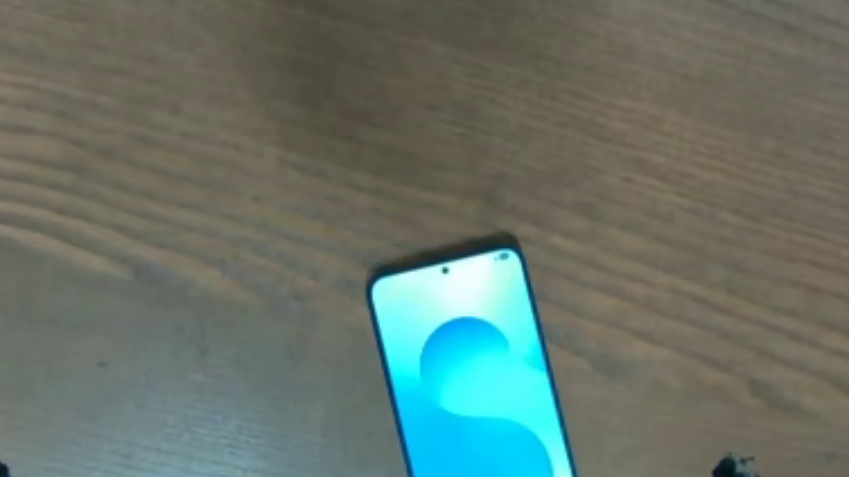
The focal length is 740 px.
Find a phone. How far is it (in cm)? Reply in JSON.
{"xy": [452, 308], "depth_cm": 33.5}
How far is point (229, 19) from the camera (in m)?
0.34
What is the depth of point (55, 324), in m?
0.33
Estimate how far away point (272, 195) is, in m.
0.34
